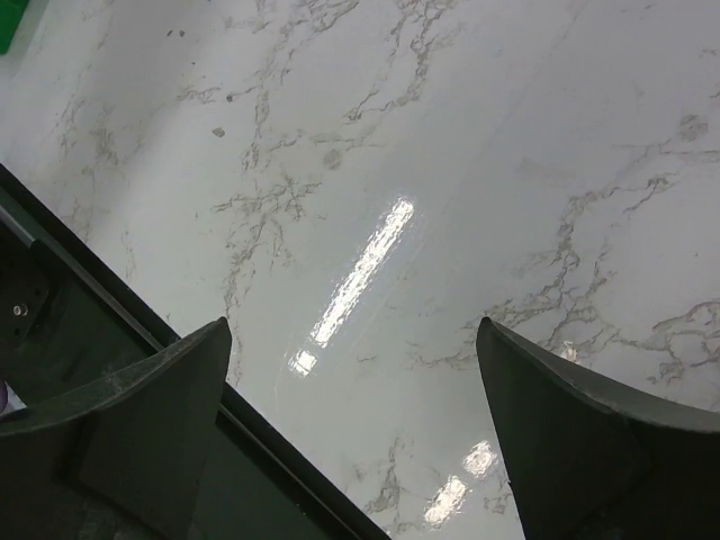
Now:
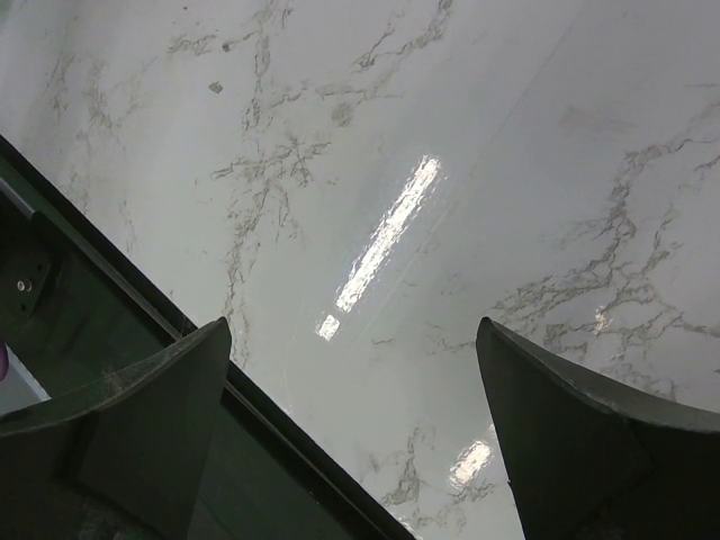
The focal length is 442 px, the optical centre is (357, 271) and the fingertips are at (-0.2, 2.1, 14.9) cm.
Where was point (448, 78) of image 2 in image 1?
[424, 132]
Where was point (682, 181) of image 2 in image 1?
[614, 221]
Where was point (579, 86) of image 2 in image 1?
[530, 142]
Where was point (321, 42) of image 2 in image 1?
[315, 97]
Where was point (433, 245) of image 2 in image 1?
[412, 273]
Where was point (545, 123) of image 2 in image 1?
[503, 171]
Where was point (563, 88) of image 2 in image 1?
[517, 143]
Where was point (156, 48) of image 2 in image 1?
[165, 96]
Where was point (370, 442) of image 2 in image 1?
[355, 453]
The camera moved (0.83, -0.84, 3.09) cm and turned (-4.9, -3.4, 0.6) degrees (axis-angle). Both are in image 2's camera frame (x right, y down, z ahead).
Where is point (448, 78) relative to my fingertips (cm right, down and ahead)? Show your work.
Match in image 1: (424, 132)
Lens distortion: small
With the camera's turn undone = (424, 132) rotated by (4.9, 3.4, -0.6) degrees = (452, 87)
Shift in y = 87 - 78 = 9 px, too small to triangulate
Estimated depth: about 22.2 cm
Right of the camera = (x - centre x) * depth / focal length = (448 - 357) * 22.2 / 442 = 4.6 cm
Down from the camera = (y - centre y) * depth / focal length = (78 - 271) * 22.2 / 442 = -9.7 cm
From the fingertips = (right, down, depth) - fingertips = (4.6, -9.7, 22.2) - (-0.2, 2.1, 14.9) = (4.8, -11.8, 7.3) cm
If I closed now, would that point be between the fingertips? no
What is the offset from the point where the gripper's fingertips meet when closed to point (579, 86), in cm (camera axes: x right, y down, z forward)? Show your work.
Match in image 1: (530, 142)
Lens distortion: small, but there's too little parallax to triangulate reliably
Estimated depth: about 19.9 cm
Right of the camera = (x - centre x) * depth / focal length = (579 - 357) * 19.9 / 442 = 10.0 cm
Down from the camera = (y - centre y) * depth / focal length = (86 - 271) * 19.9 / 442 = -8.3 cm
From the fingertips = (right, down, depth) - fingertips = (10.0, -8.3, 19.9) - (-0.2, 2.1, 14.9) = (10.2, -10.4, 5.0) cm
If I closed now, would that point be between the fingertips? no
